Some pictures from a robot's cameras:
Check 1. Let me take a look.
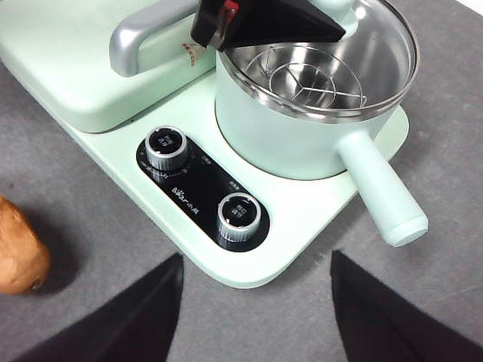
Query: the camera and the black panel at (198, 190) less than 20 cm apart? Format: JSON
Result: {"value": false}
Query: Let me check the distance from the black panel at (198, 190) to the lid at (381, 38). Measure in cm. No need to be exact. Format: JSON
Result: {"value_cm": 19}
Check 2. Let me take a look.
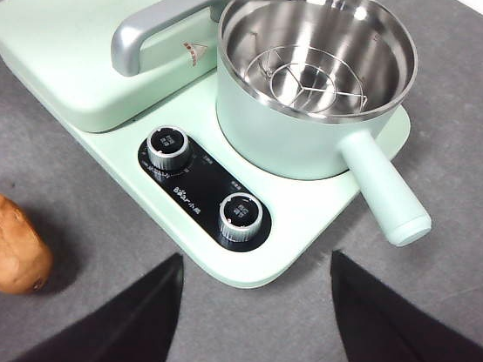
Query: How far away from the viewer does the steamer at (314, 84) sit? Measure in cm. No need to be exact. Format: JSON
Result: {"value_cm": 36}
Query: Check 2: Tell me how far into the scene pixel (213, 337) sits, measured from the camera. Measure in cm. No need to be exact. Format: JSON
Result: {"value_cm": 32}
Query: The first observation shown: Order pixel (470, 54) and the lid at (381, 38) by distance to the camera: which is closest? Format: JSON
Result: {"value": "lid at (381, 38)"}
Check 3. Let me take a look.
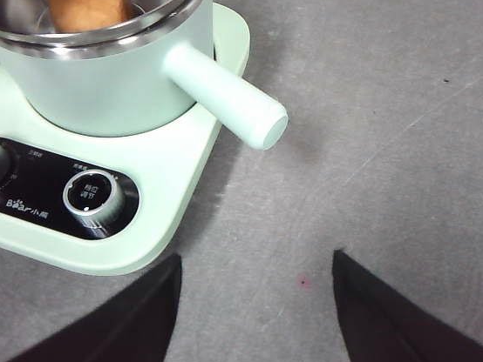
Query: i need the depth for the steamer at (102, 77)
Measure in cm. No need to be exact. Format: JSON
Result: {"value_cm": 24}
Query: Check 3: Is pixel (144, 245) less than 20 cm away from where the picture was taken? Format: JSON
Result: {"value": false}
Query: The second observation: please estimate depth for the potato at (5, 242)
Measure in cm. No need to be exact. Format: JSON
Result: {"value_cm": 30}
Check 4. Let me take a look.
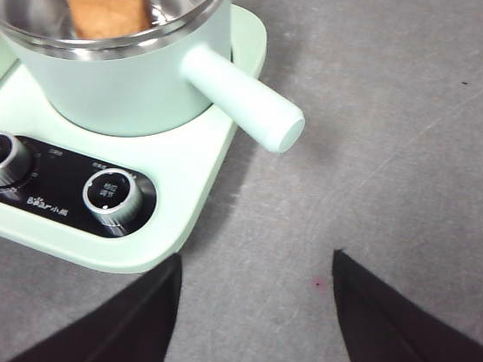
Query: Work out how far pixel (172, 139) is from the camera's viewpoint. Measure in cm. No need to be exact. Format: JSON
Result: {"value_cm": 30}
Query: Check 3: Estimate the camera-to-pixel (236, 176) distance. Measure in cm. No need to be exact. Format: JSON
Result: {"value_cm": 35}
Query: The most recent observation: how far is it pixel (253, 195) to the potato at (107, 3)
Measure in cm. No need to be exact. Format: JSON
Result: {"value_cm": 18}
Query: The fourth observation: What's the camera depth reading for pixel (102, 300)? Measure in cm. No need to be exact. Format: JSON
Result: {"value_cm": 30}
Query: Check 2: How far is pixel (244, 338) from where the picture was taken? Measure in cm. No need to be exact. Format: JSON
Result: {"value_cm": 33}
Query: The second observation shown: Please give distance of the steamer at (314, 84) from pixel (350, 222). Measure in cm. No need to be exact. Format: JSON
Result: {"value_cm": 14}
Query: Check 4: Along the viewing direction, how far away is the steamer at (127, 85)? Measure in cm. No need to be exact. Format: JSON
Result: {"value_cm": 25}
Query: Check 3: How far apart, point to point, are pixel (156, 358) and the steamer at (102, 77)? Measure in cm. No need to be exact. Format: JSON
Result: {"value_cm": 19}
